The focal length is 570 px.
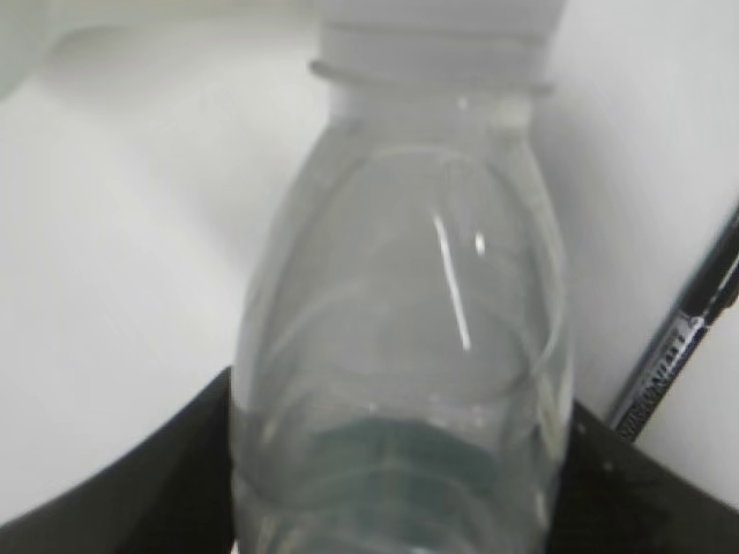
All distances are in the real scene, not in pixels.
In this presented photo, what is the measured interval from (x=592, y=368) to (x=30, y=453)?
214 millimetres

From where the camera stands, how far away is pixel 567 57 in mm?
167

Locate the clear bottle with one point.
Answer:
(404, 300)

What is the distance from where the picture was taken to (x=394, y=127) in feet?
0.606

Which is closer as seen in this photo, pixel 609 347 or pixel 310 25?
pixel 310 25

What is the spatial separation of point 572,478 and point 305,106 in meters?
0.131

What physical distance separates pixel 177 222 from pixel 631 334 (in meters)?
0.157

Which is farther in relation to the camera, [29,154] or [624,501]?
[29,154]

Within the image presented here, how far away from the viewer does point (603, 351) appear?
195mm

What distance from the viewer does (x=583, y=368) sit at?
0.197m

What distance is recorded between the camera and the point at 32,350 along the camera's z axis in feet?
0.688

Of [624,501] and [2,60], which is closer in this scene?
[624,501]

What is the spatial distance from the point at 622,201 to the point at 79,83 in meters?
0.174

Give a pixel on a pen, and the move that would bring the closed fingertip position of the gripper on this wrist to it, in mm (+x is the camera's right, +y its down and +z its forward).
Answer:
(681, 335), offset (98, -10, 65)

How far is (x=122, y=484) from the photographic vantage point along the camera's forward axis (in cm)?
7.6

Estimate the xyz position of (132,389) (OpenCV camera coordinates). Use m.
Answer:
(-0.088, 0.050, 0.212)

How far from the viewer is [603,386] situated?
0.199m

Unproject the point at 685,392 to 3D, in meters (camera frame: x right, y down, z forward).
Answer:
(0.109, 0.047, 0.198)

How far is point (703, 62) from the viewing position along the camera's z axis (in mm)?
165
